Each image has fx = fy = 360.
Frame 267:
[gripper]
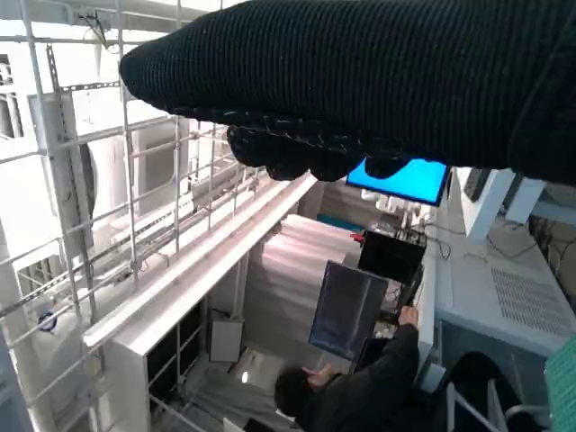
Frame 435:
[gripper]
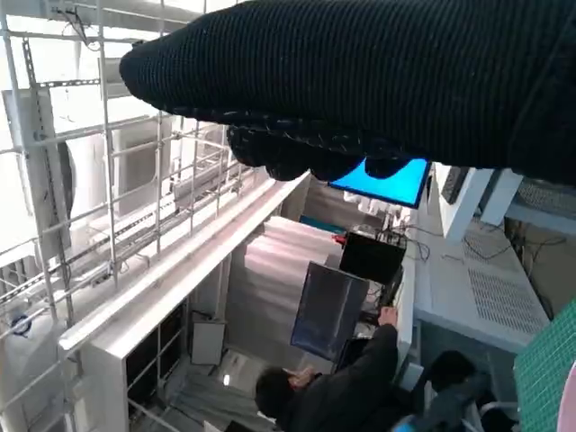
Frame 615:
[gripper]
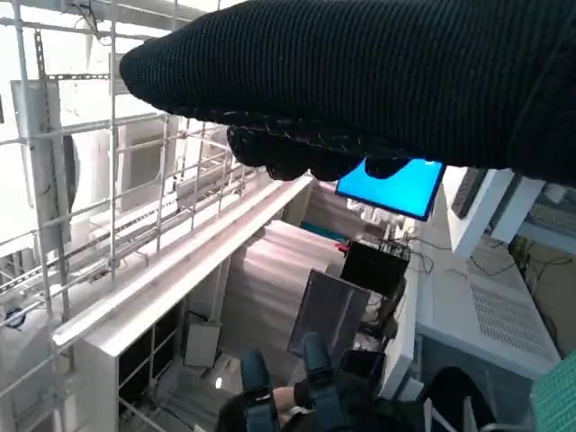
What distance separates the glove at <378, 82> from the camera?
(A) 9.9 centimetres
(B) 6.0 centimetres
(B)
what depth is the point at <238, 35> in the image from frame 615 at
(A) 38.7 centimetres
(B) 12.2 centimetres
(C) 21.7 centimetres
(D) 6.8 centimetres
(D)
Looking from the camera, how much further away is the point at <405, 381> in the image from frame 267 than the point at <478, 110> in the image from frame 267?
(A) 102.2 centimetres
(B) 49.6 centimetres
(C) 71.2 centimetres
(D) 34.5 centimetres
(A)
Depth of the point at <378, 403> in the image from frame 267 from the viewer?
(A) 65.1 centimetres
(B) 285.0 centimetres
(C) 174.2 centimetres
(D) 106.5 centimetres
(D)
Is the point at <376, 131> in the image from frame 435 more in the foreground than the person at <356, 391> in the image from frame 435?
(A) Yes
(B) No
(A)
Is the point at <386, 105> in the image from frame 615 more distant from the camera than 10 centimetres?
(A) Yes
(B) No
(B)
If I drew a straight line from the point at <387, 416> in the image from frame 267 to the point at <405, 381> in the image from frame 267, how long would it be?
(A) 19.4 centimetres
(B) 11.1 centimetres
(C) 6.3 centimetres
(B)
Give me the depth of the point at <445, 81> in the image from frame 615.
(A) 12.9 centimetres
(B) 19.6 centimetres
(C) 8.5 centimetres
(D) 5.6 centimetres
(D)
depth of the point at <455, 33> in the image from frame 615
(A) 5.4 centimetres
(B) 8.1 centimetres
(A)
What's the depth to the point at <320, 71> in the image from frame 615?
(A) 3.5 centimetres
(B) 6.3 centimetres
(B)
